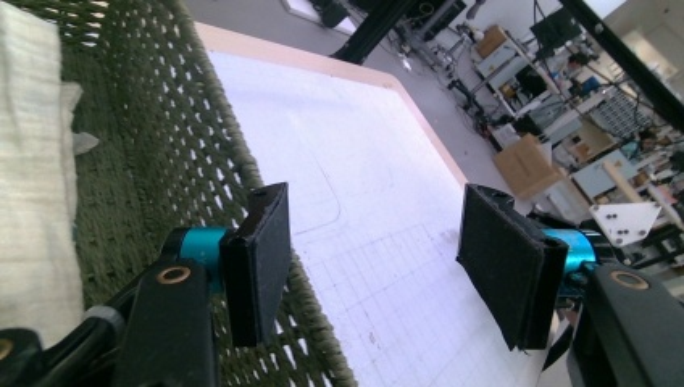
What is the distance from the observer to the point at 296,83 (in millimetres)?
462

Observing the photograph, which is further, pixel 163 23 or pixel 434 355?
pixel 434 355

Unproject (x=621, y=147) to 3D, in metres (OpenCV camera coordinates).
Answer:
(3.005, -0.493, 3.730)

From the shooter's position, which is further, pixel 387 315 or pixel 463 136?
pixel 463 136

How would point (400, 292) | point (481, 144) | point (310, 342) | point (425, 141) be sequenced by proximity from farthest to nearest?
1. point (481, 144)
2. point (425, 141)
3. point (400, 292)
4. point (310, 342)

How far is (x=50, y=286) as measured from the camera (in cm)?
15.7

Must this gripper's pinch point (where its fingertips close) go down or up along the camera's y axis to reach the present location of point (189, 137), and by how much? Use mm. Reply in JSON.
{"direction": "up", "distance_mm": 37}

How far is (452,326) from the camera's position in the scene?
394 mm

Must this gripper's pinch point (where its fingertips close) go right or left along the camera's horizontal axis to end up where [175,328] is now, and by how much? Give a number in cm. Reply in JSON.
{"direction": "left", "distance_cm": 3.5}

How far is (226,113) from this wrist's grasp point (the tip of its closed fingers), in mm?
95

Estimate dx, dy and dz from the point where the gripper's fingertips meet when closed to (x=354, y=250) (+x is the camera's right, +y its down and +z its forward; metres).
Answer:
(0.002, 0.051, 0.242)

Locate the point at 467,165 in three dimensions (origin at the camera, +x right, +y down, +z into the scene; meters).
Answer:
(0.900, -0.203, 2.522)

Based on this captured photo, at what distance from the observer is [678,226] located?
357.7 cm

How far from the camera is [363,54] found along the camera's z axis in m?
1.471

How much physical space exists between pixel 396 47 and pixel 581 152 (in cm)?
262.4

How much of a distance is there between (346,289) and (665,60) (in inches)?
217.81

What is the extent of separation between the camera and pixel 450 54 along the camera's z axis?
3.644m

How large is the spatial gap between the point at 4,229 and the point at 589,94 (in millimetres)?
4563

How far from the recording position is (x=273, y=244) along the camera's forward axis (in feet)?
0.275

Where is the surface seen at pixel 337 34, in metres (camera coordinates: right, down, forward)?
(-0.029, -1.066, 2.344)

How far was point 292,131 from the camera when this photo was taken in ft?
1.307

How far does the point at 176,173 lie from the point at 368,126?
0.364m

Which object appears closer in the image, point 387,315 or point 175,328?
point 175,328

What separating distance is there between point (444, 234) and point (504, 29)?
3859 mm

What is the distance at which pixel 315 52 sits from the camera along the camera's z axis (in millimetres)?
1996

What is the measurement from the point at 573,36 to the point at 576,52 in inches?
47.09

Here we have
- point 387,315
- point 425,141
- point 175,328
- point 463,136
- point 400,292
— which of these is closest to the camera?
point 175,328
